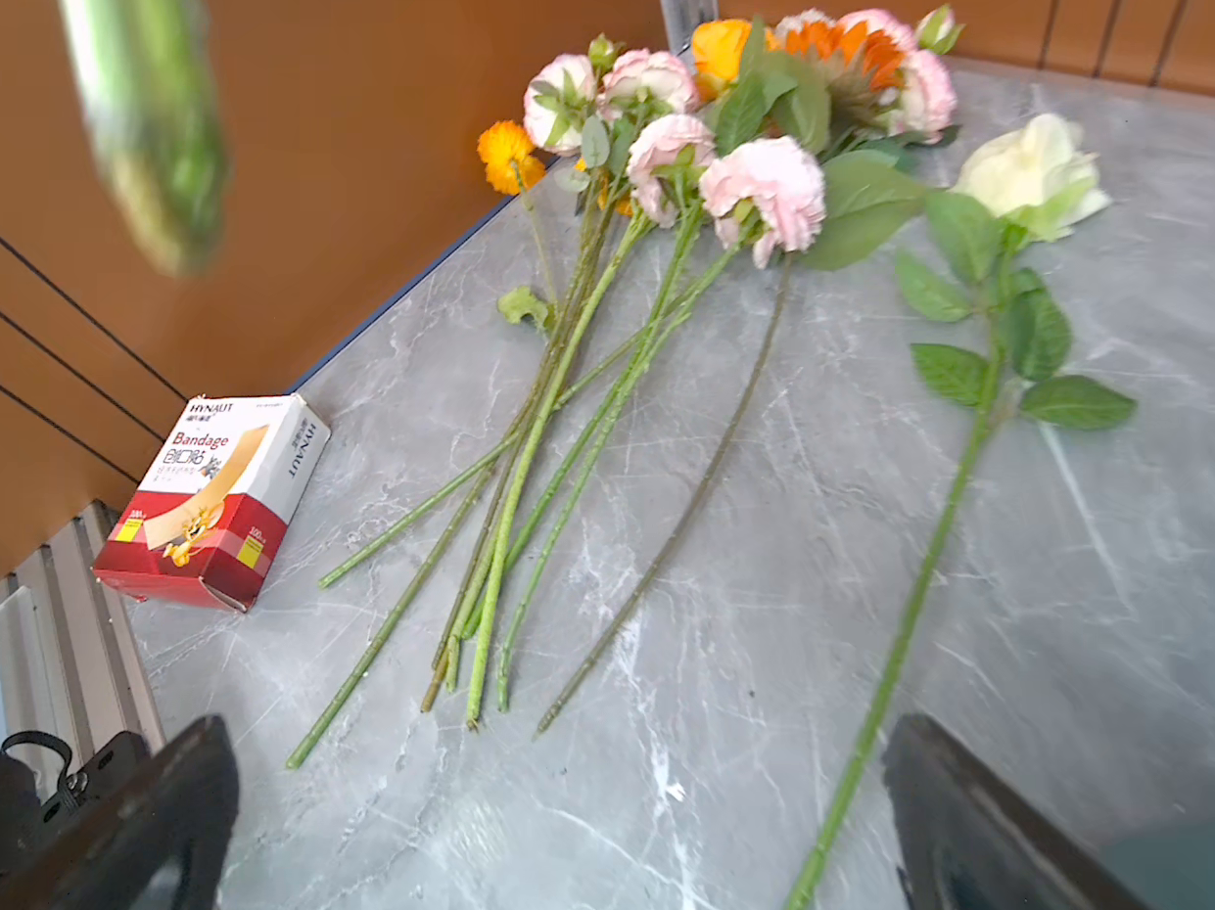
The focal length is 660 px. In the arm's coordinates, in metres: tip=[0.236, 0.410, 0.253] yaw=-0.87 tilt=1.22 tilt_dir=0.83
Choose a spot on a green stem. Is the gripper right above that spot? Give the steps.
Green stem: pixel (604, 642)
Where the gripper would land: (743, 907)
Offset right in the picture ~ -0.050 m
Offset up in the picture ~ 0.104 m
Picture right, in the arm's axes = (cos(yaw), sin(yaw)) = (cos(-0.87), sin(-0.87)) = (0.645, -0.764)
Picture up, in the arm's axes = (-sin(yaw), cos(yaw)) = (0.764, 0.645)
Move = offset right * picture right + offset up * picture up = -0.050 * (0.645, -0.764) + 0.104 * (0.764, 0.645) = (0.047, 0.105) m
Goal = tip + move = (0.236, 0.410) + (0.047, 0.105) = (0.283, 0.515) m
Distance to move = sqrt(0.047**2 + 0.105**2) = 0.115 m
Lined up (within 0.02 m)? 0.115 >= 0.02, so no
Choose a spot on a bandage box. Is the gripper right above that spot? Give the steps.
Bandage box: pixel (193, 544)
Where the gripper would land: (743, 907)
Offset right in the picture ~ -0.305 m
Offset up in the picture ~ 0.179 m
Picture right, in the arm's axes = (cos(yaw), sin(yaw)) = (cos(-0.87), sin(-0.87)) = (0.645, -0.764)
Picture up, in the arm's axes = (-sin(yaw), cos(yaw)) = (0.764, 0.645)
Move = offset right * picture right + offset up * picture up = -0.305 * (0.645, -0.764) + 0.179 * (0.764, 0.645) = (-0.060, 0.348) m
Goal = tip + move = (0.236, 0.410) + (-0.060, 0.348) = (0.176, 0.758) m
Distance to move = sqrt((-0.060)**2 + 0.348**2) = 0.353 m
Lined up (within 0.02 m)? 0.353 >= 0.02, so no
